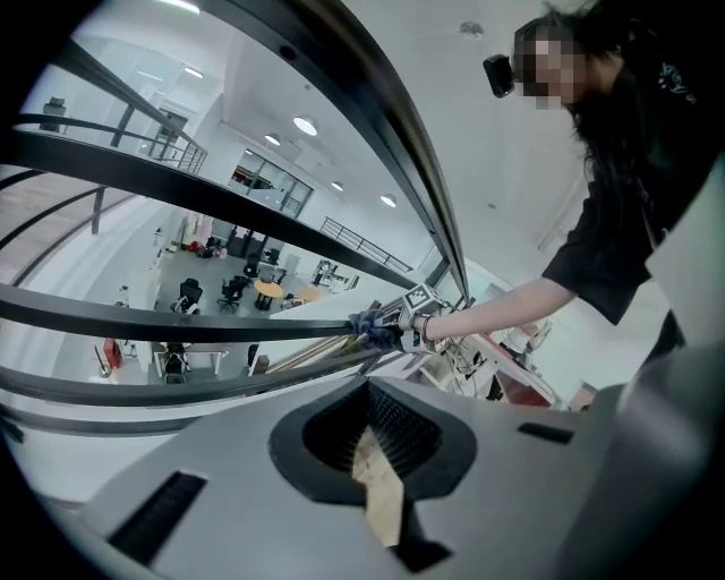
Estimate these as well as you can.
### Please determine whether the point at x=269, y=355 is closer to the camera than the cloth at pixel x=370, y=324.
no

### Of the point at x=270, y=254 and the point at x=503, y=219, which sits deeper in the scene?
the point at x=270, y=254

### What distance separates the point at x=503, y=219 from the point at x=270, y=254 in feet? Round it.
30 feet

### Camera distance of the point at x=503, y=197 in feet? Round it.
9 feet

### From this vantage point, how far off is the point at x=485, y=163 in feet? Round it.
7 feet

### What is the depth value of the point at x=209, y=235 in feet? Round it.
17 feet

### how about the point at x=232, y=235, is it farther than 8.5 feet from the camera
yes

